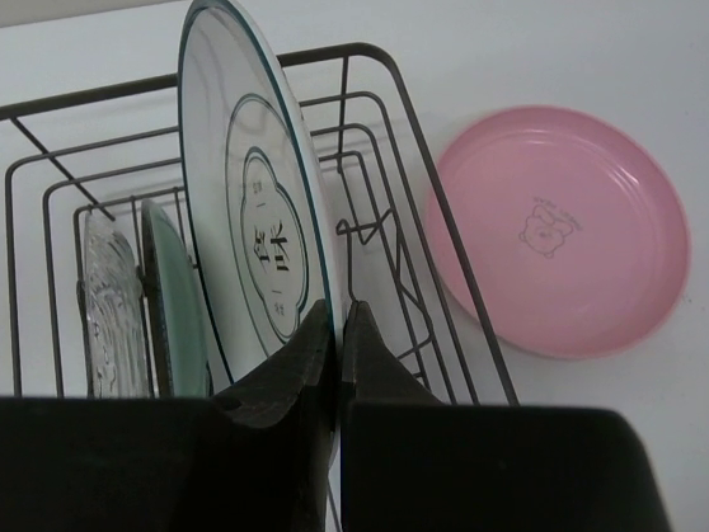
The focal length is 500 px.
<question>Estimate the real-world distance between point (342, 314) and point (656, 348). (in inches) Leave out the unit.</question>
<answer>12.9</answer>
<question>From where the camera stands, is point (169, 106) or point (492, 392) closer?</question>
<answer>point (492, 392)</answer>
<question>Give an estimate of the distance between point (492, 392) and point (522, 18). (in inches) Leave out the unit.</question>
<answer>13.3</answer>
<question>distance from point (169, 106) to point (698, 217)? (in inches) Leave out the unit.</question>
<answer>17.3</answer>
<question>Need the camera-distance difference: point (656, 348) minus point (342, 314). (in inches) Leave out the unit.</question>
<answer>9.2</answer>
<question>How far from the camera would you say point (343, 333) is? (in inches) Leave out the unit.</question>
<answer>4.6</answer>
